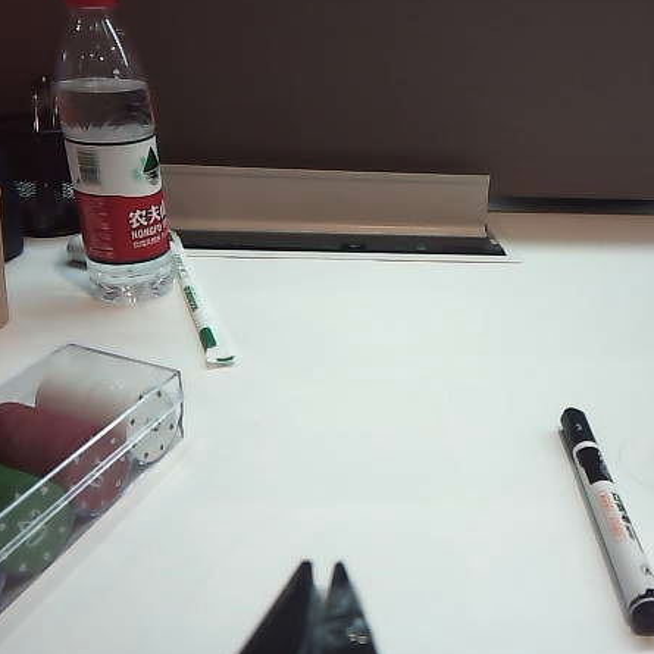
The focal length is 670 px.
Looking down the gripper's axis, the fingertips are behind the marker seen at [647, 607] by 121 mm.
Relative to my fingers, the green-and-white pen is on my left.
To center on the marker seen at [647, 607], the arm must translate right.
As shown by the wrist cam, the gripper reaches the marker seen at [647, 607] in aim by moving down.
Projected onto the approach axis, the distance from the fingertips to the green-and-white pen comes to 319 mm.
